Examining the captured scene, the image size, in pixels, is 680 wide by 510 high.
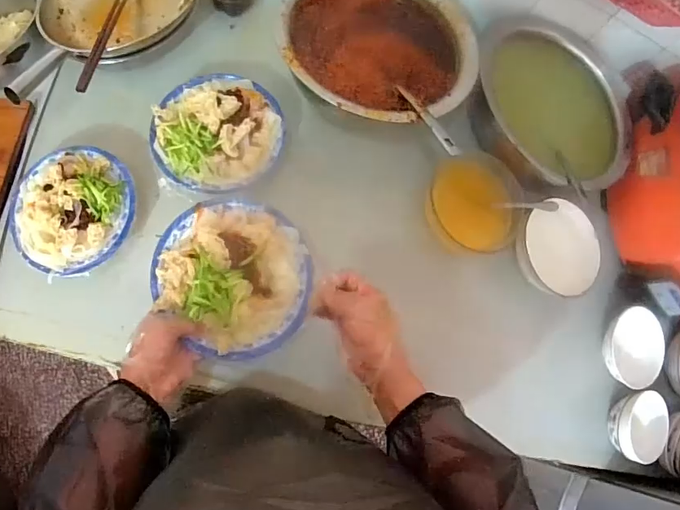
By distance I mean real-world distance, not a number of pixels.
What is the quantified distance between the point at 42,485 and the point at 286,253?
0.340 m

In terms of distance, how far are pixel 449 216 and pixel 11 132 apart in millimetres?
646

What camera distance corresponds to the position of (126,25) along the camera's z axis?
0.669 m

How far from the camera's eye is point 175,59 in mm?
704

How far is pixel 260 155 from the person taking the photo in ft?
2.028

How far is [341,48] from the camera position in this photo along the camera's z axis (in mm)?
614

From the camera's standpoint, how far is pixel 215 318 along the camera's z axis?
50.7cm

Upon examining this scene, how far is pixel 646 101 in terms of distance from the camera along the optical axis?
0.627 metres

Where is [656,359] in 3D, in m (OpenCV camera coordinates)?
(0.516, 0.139, 0.674)

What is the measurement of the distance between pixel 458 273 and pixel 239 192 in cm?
34.2

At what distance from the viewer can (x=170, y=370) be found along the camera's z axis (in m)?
0.460

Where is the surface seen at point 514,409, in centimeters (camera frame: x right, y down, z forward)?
(28.0, 22.8, 72.6)

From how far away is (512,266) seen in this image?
29.45 inches

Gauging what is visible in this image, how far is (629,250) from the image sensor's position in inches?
27.31

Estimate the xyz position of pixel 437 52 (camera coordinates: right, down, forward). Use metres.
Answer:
(0.139, -0.278, 0.637)
